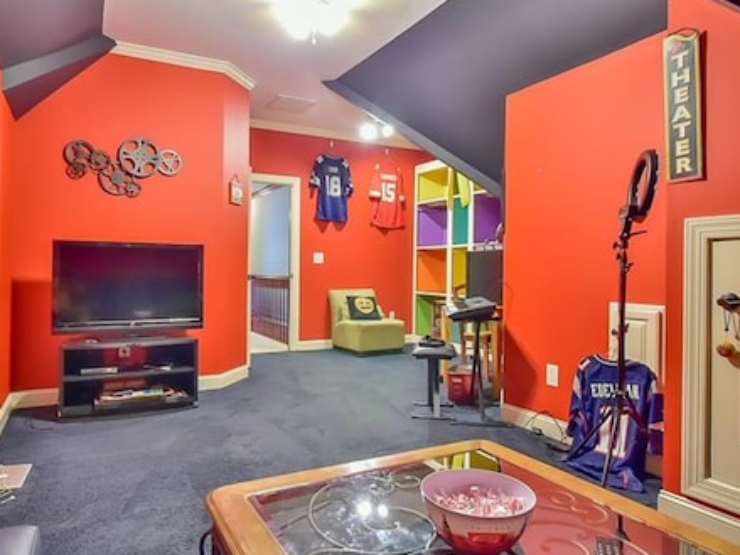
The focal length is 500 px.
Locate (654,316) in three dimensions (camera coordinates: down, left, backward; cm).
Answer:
(20, -144, -264)

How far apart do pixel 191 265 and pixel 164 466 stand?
1.53 meters

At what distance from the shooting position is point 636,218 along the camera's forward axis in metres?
2.20

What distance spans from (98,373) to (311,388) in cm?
160

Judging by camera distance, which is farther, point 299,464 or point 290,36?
point 290,36

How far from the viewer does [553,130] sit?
3105 millimetres

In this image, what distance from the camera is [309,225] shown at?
599 cm

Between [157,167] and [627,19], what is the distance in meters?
3.24

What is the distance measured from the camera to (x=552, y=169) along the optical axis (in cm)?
312

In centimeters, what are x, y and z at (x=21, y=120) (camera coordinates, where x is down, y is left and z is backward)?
(-110, 245, -340)

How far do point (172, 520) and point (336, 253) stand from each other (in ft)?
14.5

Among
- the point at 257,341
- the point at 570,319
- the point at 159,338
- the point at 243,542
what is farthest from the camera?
the point at 257,341

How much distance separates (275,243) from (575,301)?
4.57m

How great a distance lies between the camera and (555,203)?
311 cm

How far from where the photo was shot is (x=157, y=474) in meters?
2.40

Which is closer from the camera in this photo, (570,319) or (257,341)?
(570,319)

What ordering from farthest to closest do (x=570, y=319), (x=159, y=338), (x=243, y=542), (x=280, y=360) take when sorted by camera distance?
(x=280, y=360)
(x=159, y=338)
(x=570, y=319)
(x=243, y=542)

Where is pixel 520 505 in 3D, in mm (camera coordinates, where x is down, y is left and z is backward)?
(471, -308, -1069)

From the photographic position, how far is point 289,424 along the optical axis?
322cm

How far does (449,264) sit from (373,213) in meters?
1.22

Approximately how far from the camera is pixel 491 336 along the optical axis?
3948 mm

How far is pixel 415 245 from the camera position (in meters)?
6.63

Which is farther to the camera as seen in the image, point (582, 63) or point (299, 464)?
point (582, 63)
